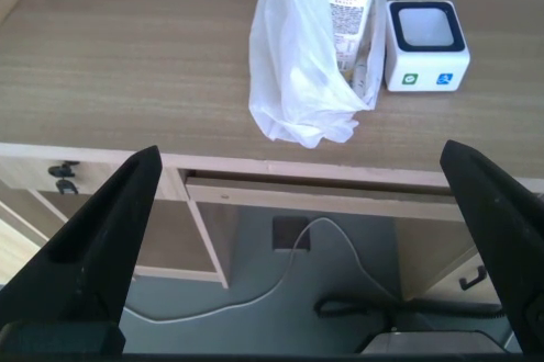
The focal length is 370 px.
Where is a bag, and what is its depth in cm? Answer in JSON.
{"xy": [306, 103], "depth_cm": 35.6}
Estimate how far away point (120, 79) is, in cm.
48.5
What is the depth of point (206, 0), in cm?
58.7
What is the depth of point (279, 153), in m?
0.417
